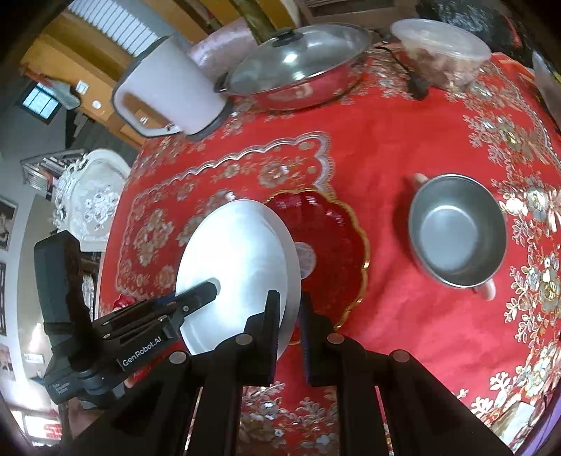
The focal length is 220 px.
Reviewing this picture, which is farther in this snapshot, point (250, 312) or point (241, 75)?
point (241, 75)

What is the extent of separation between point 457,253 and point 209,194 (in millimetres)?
360

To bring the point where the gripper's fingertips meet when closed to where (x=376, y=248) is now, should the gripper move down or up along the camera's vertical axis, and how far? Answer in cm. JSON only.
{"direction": "up", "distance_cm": 2.9}

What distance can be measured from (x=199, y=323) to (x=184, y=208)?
26.3cm

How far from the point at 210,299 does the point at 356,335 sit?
5.61 inches

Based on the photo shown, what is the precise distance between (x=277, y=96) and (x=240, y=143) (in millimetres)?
115

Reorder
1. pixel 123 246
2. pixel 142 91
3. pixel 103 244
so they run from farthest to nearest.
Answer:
pixel 103 244, pixel 123 246, pixel 142 91

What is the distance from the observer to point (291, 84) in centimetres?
22.5

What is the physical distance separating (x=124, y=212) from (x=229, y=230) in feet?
1.93

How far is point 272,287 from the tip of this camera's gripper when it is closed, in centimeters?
3.6

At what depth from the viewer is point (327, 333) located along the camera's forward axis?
0.08 m

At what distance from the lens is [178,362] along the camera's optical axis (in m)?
0.06

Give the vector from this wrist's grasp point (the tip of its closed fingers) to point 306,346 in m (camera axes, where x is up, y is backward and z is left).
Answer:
(-0.004, 0.053, -0.007)

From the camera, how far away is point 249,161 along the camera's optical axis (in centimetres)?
32.1

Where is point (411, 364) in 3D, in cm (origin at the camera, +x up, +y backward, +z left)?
(-4.4, -5.8, -4.4)

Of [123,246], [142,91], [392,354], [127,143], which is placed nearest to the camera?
[392,354]

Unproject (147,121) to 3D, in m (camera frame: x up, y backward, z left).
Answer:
(0.675, -0.887, 0.780)

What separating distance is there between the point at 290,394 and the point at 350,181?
254 millimetres

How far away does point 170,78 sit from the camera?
10.67 inches

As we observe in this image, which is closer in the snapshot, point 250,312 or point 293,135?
point 250,312

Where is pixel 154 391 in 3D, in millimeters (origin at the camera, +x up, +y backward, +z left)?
(-49, -47, 43)

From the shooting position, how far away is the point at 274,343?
0.08 meters

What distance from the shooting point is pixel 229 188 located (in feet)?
1.06

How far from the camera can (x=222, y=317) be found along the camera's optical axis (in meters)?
0.17

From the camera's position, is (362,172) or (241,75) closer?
(362,172)

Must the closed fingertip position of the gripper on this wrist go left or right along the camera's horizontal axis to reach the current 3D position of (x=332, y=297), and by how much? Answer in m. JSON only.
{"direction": "right", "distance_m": 0.044}

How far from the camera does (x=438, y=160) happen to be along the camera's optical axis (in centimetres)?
19.7
